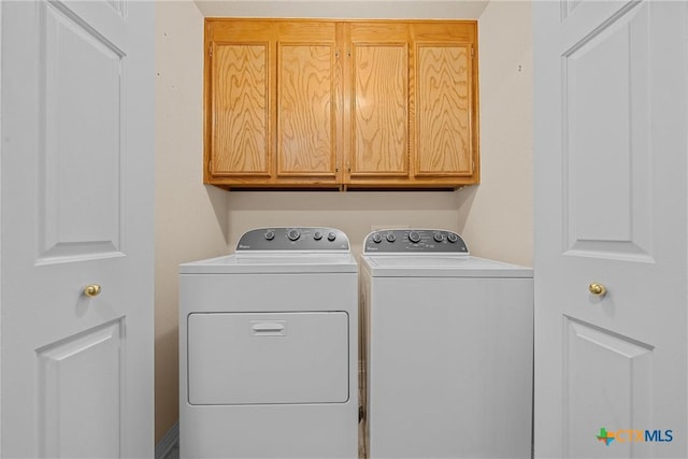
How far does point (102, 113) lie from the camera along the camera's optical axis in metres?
0.84

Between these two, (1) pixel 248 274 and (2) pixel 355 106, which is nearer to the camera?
(1) pixel 248 274

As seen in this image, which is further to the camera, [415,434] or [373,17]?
[373,17]

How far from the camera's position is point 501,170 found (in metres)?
1.73

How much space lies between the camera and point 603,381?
0.82m

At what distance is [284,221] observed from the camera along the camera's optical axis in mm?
2283

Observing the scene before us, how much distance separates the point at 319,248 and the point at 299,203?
1.39 feet

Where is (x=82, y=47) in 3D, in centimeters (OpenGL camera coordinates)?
(-59, 41, -77)

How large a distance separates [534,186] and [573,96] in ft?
0.93

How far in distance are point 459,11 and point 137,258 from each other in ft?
6.74

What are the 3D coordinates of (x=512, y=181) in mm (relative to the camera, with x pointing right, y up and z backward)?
(806, 232, -1625)

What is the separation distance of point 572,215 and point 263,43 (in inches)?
72.4

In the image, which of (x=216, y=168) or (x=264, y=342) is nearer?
(x=264, y=342)

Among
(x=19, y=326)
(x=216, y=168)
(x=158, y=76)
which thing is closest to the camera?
(x=19, y=326)

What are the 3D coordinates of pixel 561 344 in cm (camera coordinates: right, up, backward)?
(61, -32, -95)

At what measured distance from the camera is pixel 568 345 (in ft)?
3.07

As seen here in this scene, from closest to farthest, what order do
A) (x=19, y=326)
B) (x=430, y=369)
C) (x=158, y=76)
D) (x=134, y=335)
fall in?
(x=19, y=326) < (x=134, y=335) < (x=430, y=369) < (x=158, y=76)

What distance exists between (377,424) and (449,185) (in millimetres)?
1400

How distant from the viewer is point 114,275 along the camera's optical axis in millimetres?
878

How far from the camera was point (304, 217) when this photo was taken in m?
2.29

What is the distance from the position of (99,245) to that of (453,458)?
1365 millimetres

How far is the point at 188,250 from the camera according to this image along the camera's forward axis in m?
1.78

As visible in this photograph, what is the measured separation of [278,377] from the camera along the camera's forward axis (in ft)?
4.25
